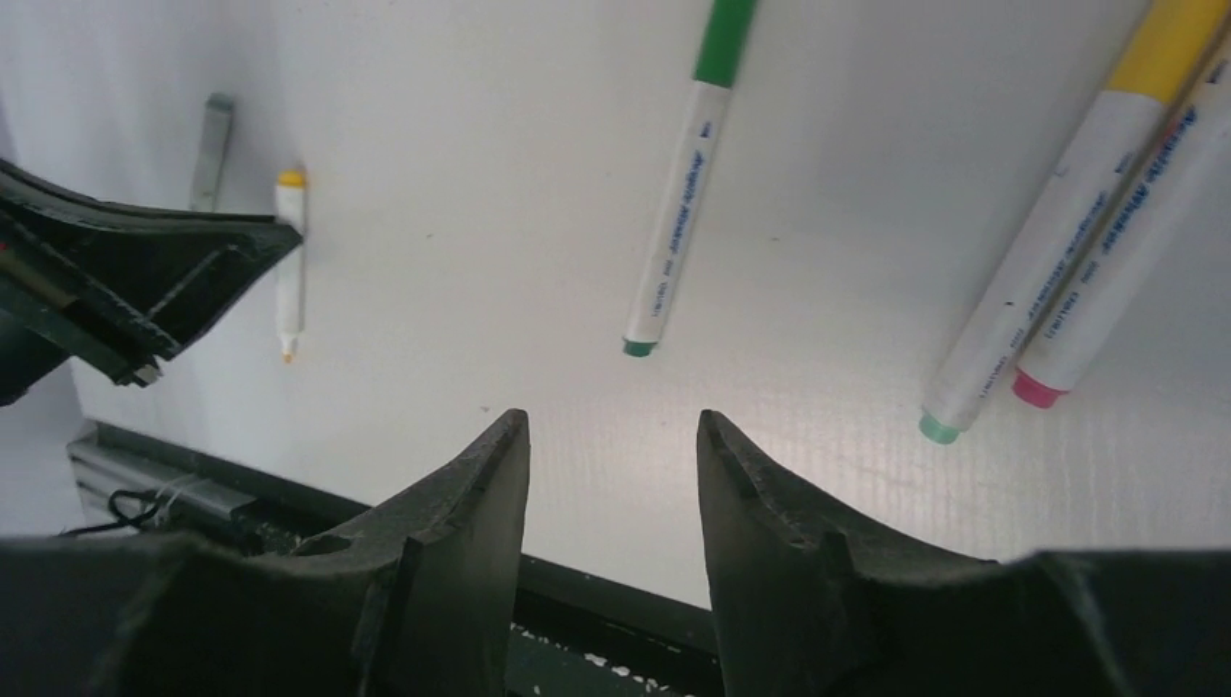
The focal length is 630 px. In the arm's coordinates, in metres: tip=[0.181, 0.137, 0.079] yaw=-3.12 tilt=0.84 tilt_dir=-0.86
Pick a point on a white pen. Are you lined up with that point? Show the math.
White pen: at (292, 182)
Going straight down, the gripper lands at: (741, 350)
Gap right in the image ≈ -0.257 m
Gap up in the image ≈ 0.050 m
Image right, in the arm's axes = (cos(yaw), sin(yaw)) = (cos(-3.12), sin(-3.12)) = (-1.000, -0.022)
Image up, in the arm's axes = (-sin(yaw), cos(yaw)) = (0.022, -1.000)
Move = gap right × image right + gap up × image up = -0.257 × (-1.000, -0.022) + 0.050 × (0.022, -1.000) = (0.258, -0.044) m
New position = tip + move = (0.181, 0.137) + (0.258, -0.044) = (0.439, 0.093) m
Length of the move = √(0.258² + (-0.044)²) = 0.262 m
Lined up (within 0.02 m)? 0.262 ≥ 0.02, so no
